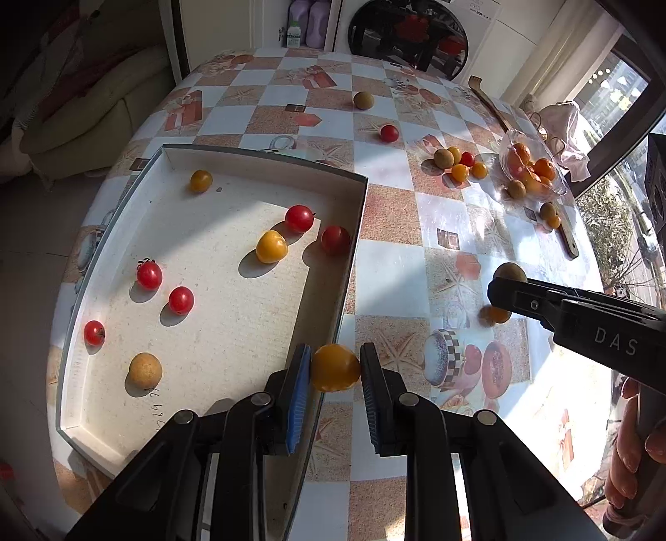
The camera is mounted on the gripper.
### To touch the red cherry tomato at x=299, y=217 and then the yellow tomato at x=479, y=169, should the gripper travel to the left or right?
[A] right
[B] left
A

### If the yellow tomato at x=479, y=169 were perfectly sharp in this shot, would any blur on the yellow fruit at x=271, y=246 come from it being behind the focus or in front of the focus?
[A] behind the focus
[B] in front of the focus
B

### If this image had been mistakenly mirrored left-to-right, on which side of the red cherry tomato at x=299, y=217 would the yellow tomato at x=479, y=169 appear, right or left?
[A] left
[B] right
A

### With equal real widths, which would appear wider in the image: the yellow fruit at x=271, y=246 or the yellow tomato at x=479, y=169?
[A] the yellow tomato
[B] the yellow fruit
B

